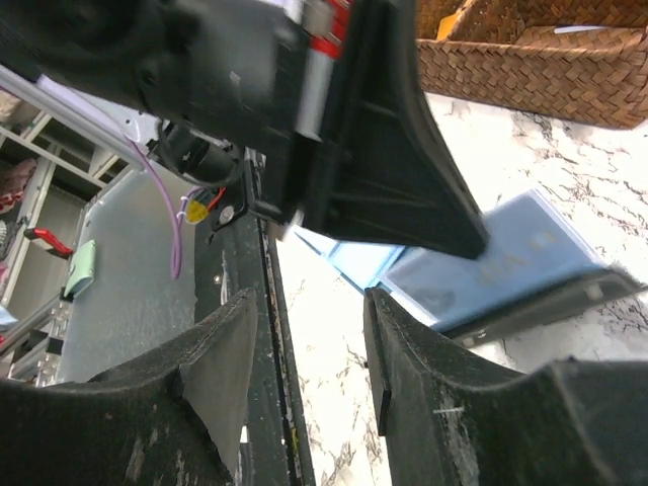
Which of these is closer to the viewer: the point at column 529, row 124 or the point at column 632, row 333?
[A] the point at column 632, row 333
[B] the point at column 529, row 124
A

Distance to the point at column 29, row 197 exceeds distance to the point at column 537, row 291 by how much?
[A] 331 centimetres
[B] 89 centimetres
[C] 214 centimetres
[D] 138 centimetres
C

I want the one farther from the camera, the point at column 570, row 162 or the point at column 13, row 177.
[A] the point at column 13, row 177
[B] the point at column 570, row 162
A

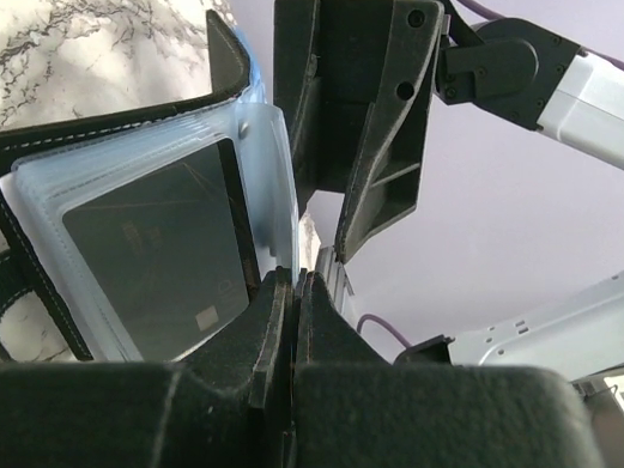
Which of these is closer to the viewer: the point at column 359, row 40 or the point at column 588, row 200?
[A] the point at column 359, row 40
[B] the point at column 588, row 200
A

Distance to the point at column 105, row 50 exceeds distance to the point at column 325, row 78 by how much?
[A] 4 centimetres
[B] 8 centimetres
A

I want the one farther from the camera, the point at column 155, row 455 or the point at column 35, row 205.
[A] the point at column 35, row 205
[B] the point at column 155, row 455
A

